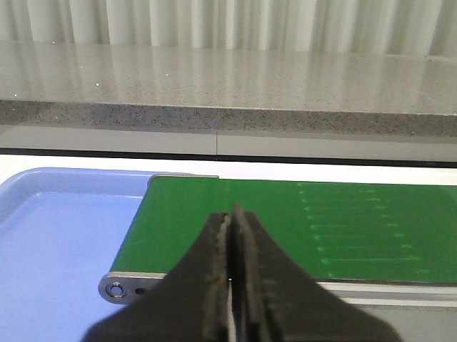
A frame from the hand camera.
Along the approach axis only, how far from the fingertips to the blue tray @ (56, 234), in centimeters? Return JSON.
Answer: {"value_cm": 24.9}
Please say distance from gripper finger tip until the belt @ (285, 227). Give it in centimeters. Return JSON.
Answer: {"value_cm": 21.3}
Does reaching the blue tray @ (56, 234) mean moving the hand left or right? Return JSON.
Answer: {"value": "left"}
